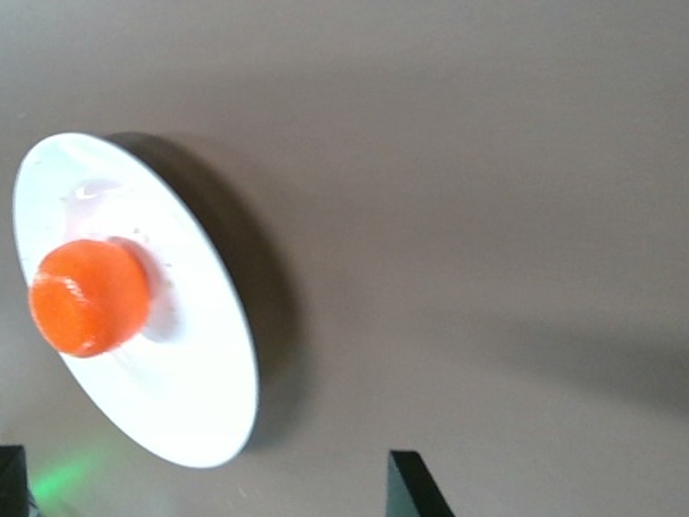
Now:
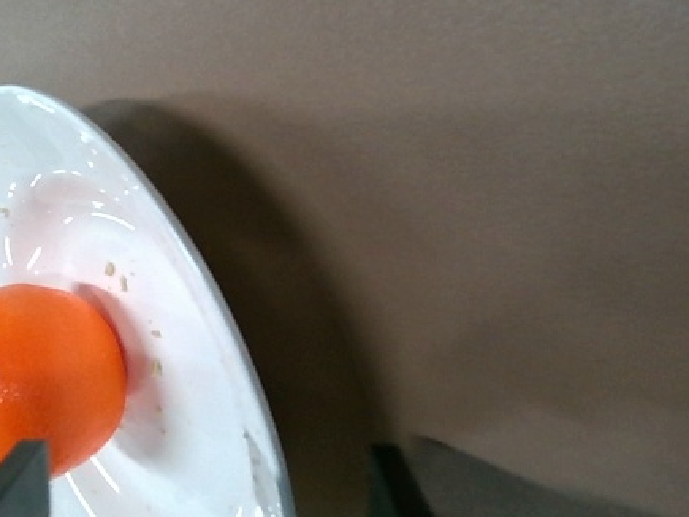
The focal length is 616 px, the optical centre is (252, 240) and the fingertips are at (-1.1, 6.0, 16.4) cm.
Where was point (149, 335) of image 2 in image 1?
[164, 266]
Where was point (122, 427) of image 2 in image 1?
[149, 323]
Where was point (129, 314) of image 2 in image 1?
[150, 255]
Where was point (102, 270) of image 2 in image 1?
[129, 230]
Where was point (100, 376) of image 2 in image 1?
[135, 291]
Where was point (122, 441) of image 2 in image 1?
[150, 332]
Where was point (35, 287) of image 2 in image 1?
[91, 243]
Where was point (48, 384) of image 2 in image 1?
[108, 296]
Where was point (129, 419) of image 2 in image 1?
[150, 317]
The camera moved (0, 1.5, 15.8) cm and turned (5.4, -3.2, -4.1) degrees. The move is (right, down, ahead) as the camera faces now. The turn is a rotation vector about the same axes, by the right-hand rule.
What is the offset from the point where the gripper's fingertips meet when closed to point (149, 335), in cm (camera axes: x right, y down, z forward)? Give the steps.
Same point in image 1: (164, 266)
Lens distortion: small
Without the rotation = (164, 266) rotated by (-5.4, 3.2, 4.1) degrees = (195, 319)
Parallax in x = 195 - 149 = 46 px
Pixels from centre = 195 - 252 = -57 px
Depth = (focal length × move right - pixels from centre × move ahead) / parallax = (616 × 0 - (-57) × 15.8) / 46 = (0 - (-900.6)) / 46 = 900.6 / 46 = 19.6 cm
Right of the camera = (x - centre x) × depth / focal length = (149 - 252) × 19.6 / 616 = -3.3 cm
Down from the camera = (y - centre y) × depth / focal length = (335 - 240) × 19.6 / 616 = 3.0 cm
From the fingertips = (right, down, depth) - fingertips = (-3.3, 3.0, 19.6) - (-1.1, 6.0, 16.4) = (-2.2, -3.0, 3.2) cm
Between the fingers? no
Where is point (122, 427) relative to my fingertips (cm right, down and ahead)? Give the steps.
Same point in image 1: (149, 323)
Lens distortion: small
Without the rotation = (149, 323) rotated by (-5.4, 3.2, 4.1) degrees = (175, 376)
Parallax in x = 175 - 122 = 53 px
Pixels from centre = 175 - 252 = -77 px
Depth = (focal length × move right - pixels from centre × move ahead) / parallax = (616 × 0 - (-77) × 15.8) / 53 = (0 - (-1216.6)) / 53 = 1216.6 / 53 = 23.0 cm
Right of the camera = (x - centre x) × depth / focal length = (122 - 252) × 23.0 / 616 = -4.9 cm
Down from the camera = (y - centre y) × depth / focal length = (427 - 240) × 23.0 / 616 = 7.0 cm
From the fingertips = (right, down, depth) - fingertips = (-4.9, 7.0, 23.0) - (-1.1, 6.0, 16.4) = (-3.8, 1.0, 6.6) cm
Between the fingers? no
